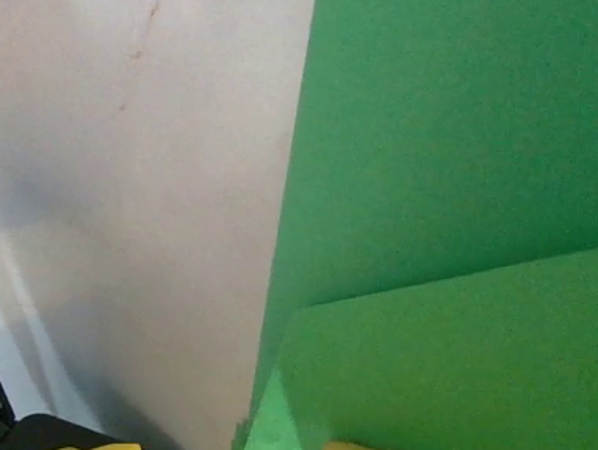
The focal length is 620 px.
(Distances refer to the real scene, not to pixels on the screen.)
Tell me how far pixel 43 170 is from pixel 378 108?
0.102m

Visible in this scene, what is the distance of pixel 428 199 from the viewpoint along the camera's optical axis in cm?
8.2

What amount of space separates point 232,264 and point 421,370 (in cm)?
4.4

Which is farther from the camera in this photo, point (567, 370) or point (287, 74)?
point (287, 74)

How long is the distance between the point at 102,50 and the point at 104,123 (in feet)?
0.049

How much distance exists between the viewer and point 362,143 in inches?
3.42

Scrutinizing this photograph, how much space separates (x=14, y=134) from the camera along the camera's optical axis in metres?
0.158

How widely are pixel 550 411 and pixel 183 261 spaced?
0.239ft

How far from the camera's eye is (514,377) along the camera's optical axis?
7.2 cm

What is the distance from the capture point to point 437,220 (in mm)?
82

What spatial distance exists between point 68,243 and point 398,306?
4.06 inches

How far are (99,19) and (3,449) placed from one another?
9.5 centimetres

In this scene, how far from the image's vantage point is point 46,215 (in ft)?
0.516

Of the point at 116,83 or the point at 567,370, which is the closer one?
the point at 567,370

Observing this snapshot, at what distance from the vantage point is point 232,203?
0.353 feet

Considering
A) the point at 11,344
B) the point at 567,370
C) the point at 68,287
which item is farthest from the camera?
the point at 11,344

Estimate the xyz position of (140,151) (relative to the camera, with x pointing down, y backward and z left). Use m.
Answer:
(-0.015, -0.122, 0.032)

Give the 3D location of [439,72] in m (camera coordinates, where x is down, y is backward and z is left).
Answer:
(-0.018, -0.077, -0.017)

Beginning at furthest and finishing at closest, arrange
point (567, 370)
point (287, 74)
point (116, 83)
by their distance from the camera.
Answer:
point (116, 83)
point (287, 74)
point (567, 370)

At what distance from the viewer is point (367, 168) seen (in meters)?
0.087

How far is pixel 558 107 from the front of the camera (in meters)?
0.069

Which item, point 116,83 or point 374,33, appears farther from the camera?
point 116,83

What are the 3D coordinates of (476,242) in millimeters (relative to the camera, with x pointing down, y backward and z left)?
(2, -79, -22)
